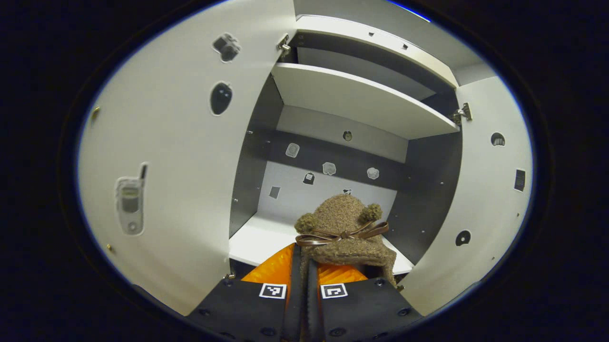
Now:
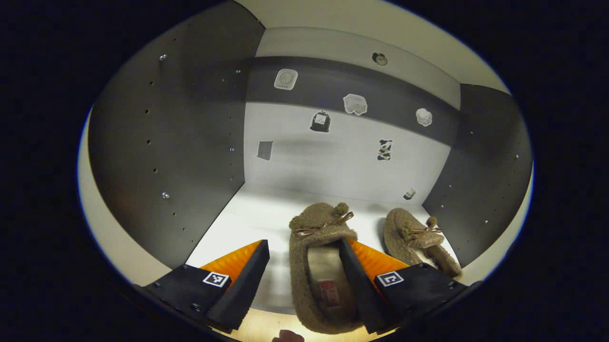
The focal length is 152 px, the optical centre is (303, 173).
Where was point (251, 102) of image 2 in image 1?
[271, 161]
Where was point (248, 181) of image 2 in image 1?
[260, 210]
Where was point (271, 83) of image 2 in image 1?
[284, 151]
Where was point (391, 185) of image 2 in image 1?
hidden
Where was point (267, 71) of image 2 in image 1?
[282, 142]
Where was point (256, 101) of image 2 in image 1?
[273, 161]
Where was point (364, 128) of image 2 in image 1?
[334, 183]
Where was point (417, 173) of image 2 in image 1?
hidden
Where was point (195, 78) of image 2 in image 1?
[255, 148]
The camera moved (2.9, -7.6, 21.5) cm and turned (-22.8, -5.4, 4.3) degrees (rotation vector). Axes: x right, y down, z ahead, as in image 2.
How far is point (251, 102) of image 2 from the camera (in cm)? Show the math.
Match in image 1: (271, 161)
Lens distortion: too large to triangulate
Estimated depth ~ 26.8 cm
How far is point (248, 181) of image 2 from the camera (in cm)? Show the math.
Match in image 1: (260, 210)
Lens distortion: too large to triangulate
Estimated depth ~ 37.8 cm
